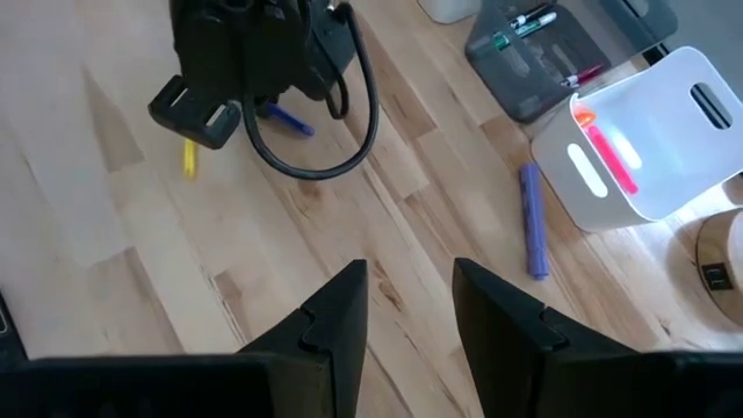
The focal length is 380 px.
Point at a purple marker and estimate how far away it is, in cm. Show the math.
Location: (535, 226)
Opposite edges: (529, 163), (539, 279)
Size in pixels = sqrt((539 - 529)^2 + (279 - 163)^2) = 116 px
True size ≈ 12.2 cm
Depth = focal length * true size / size in pixels = 380 * 12.2 / 116 = 40.0 cm
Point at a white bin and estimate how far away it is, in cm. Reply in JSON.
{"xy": [682, 155], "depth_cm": 44.1}
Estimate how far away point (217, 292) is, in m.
0.32
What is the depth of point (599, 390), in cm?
4.6
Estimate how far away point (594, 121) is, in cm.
44.1
